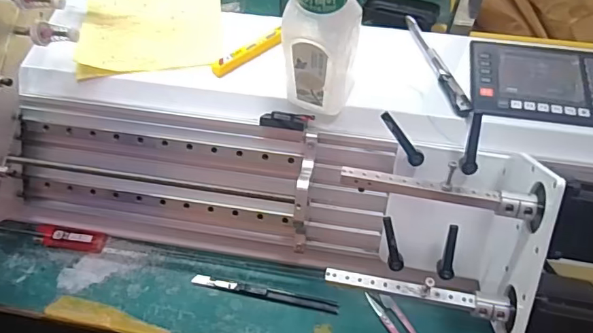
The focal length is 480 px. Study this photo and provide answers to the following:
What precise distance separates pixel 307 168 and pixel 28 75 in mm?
310

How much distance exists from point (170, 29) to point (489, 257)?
1.309 ft

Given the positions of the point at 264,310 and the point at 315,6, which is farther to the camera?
the point at 264,310

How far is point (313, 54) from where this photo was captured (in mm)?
396

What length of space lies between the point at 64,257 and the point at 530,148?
1.659 feet

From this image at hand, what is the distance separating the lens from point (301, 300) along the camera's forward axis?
0.492m

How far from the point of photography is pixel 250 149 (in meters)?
0.462

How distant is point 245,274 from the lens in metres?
0.511

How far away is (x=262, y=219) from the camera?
18.70 inches

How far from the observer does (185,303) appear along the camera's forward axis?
496mm

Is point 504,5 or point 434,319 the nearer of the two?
point 434,319

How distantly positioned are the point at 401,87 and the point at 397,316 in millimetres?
225

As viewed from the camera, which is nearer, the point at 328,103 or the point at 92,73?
the point at 328,103

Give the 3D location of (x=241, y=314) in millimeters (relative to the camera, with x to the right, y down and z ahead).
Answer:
(-55, 149, 487)

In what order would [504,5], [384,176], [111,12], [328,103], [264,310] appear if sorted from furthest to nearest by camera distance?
[504,5], [111,12], [264,310], [328,103], [384,176]

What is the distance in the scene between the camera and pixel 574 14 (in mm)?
567

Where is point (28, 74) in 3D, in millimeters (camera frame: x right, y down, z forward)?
(-278, -96, 501)

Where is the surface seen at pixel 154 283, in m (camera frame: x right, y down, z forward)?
(-0.150, 0.124, 0.509)

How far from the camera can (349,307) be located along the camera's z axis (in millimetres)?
486

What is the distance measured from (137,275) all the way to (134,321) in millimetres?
48

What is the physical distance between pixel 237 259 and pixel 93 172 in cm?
17.6

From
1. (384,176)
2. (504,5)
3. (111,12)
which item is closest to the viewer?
(384,176)

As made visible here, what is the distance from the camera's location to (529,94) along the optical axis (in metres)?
0.455
